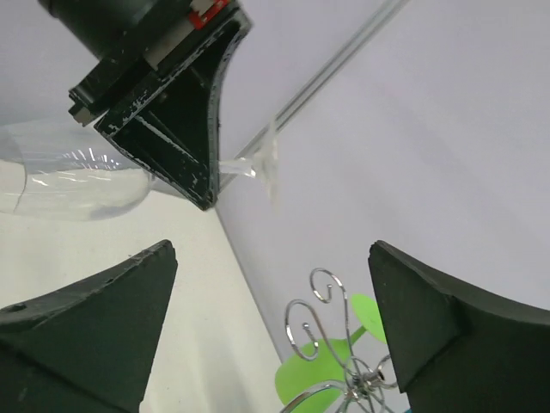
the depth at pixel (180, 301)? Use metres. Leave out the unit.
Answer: 0.658
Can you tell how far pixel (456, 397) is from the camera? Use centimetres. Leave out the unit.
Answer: 8.0
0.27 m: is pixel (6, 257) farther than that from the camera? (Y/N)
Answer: Y
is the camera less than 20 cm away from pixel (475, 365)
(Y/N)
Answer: Y
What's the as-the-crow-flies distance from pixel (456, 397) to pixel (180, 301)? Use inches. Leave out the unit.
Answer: 25.1
